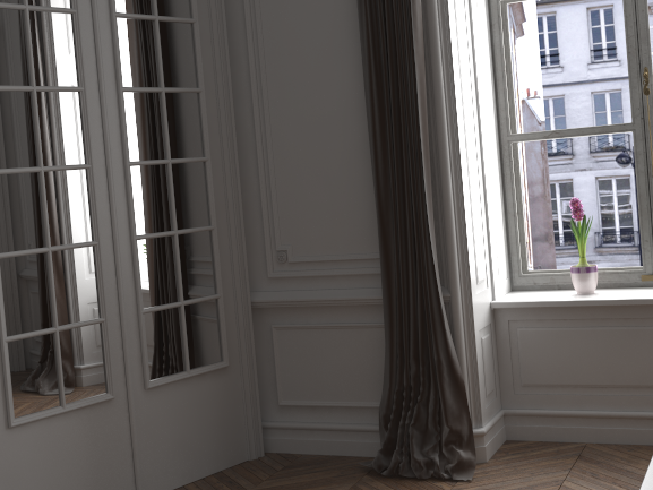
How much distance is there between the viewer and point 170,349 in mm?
4631

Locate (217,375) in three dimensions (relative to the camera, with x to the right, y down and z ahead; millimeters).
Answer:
(-525, 627, 4858)

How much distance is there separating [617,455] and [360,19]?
2.32 m

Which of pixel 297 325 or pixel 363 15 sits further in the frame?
pixel 297 325

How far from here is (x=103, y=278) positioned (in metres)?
4.33

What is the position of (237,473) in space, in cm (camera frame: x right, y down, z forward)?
(-43, 109, 480)

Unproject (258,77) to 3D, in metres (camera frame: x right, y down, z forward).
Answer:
(-0.34, -0.84, 4.97)

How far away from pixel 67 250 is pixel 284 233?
1.19 metres

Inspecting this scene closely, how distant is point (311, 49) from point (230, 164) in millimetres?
691

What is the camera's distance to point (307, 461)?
4.91m

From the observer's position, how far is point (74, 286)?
4.23 meters

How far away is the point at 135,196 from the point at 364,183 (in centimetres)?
109

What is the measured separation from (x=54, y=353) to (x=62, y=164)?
2.59ft

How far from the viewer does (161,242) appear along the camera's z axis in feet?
15.1

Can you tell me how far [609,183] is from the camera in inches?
305

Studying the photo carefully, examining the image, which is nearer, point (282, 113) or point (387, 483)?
point (387, 483)

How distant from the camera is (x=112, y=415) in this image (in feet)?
14.3

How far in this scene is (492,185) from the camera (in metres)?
5.02

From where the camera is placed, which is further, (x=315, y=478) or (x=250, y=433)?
(x=250, y=433)

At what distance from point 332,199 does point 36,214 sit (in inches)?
57.0

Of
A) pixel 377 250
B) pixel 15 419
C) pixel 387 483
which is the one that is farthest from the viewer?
pixel 377 250

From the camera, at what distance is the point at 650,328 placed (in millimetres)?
4665

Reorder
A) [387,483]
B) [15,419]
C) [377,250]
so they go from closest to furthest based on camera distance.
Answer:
1. [15,419]
2. [387,483]
3. [377,250]
